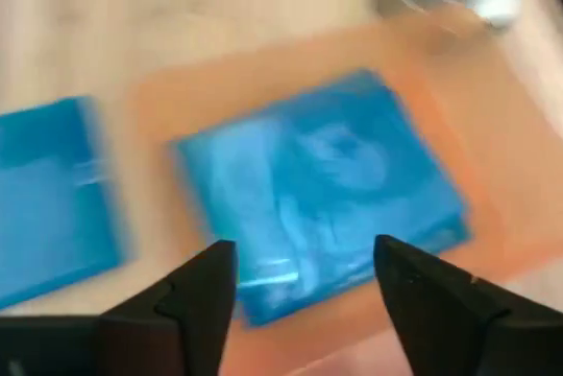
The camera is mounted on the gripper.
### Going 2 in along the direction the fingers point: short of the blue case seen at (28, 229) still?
yes

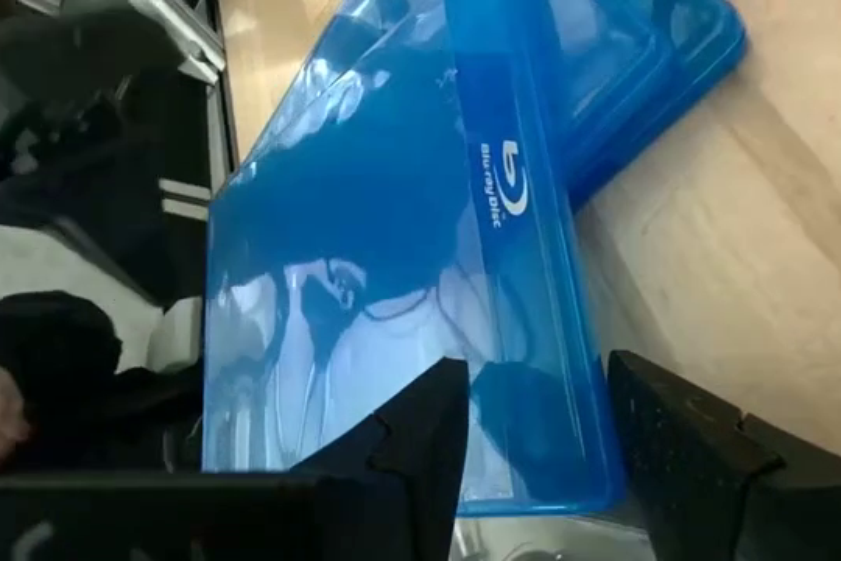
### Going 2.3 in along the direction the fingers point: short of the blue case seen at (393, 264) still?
no

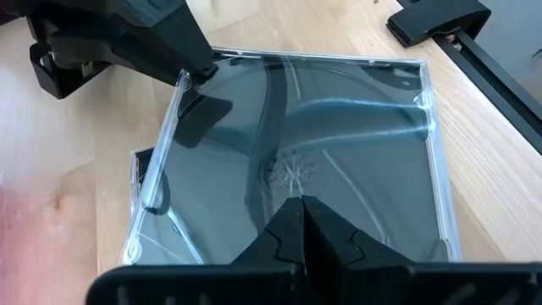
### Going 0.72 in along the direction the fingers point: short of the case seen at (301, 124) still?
yes

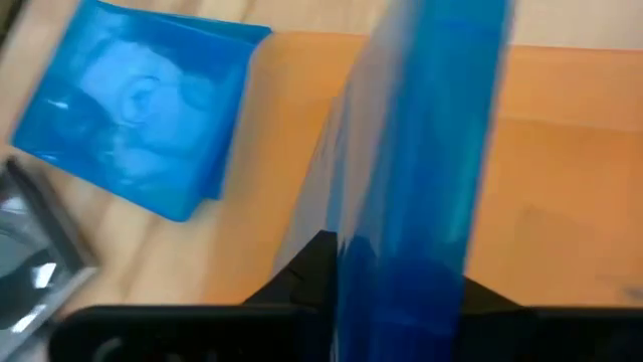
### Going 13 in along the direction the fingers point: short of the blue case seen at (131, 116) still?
no

